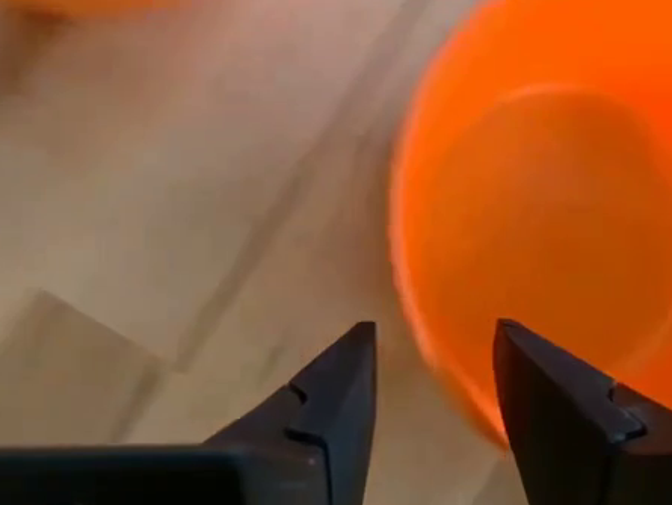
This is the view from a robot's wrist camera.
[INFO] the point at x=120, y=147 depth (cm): 13
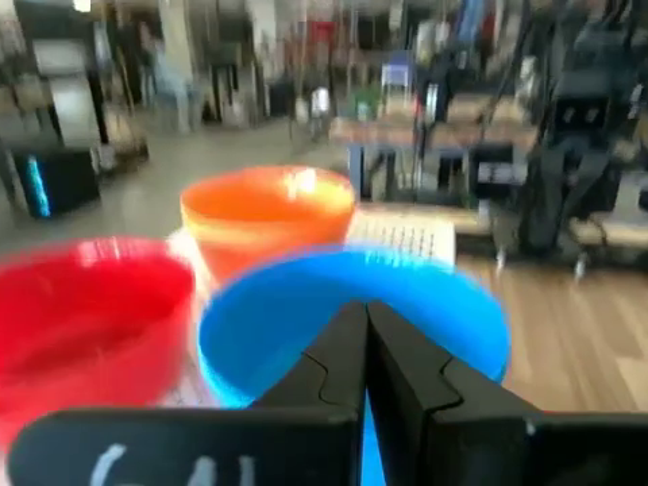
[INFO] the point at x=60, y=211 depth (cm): 300
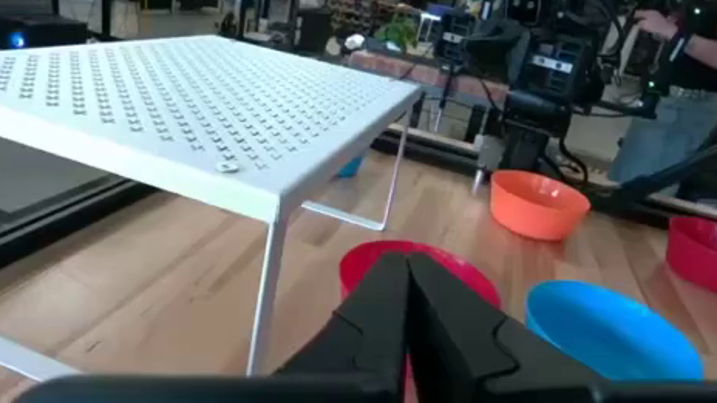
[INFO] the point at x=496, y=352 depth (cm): 6
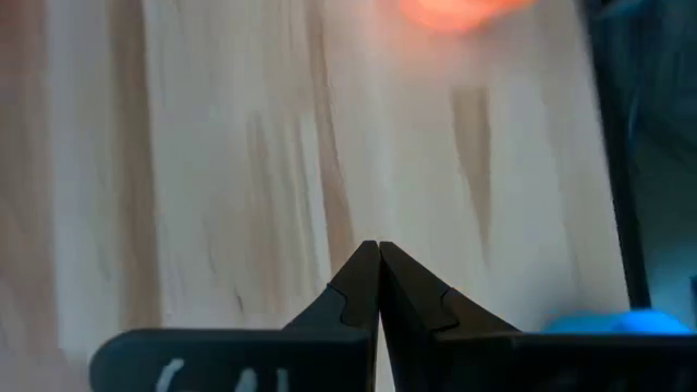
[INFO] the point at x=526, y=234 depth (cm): 24
